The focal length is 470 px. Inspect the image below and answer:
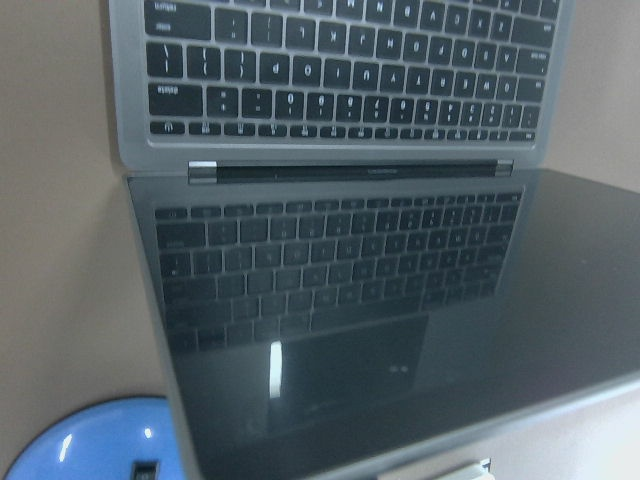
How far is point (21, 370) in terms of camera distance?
253 mm

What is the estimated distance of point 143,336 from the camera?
276 mm

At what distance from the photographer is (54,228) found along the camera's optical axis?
0.782 feet

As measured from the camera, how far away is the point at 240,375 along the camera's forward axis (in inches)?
3.98

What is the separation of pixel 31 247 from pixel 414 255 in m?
0.192

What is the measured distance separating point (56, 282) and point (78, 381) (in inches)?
2.47

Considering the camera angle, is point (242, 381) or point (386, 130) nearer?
point (242, 381)

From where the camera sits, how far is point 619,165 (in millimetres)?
416

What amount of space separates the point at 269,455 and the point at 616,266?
165 mm

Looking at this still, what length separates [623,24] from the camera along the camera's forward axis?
366 mm

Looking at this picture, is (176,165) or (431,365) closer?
(431,365)

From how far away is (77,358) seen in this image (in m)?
0.264

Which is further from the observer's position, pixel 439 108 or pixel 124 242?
pixel 439 108

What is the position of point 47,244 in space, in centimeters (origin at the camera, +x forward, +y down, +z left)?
(23.9, 0.1, 14.1)

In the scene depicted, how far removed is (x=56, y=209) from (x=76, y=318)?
62 millimetres

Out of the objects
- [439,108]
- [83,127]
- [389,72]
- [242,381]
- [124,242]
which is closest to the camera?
[242,381]

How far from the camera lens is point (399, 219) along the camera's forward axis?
217mm

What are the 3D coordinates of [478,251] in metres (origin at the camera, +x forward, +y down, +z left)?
(0.190, 0.004, -0.064)

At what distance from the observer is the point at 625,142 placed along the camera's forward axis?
0.410m

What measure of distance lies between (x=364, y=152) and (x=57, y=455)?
254mm

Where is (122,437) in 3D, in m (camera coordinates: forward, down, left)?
(0.280, 0.118, 0.119)

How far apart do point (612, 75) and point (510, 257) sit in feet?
0.953

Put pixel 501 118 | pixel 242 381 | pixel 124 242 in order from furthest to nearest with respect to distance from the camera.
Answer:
pixel 501 118
pixel 124 242
pixel 242 381
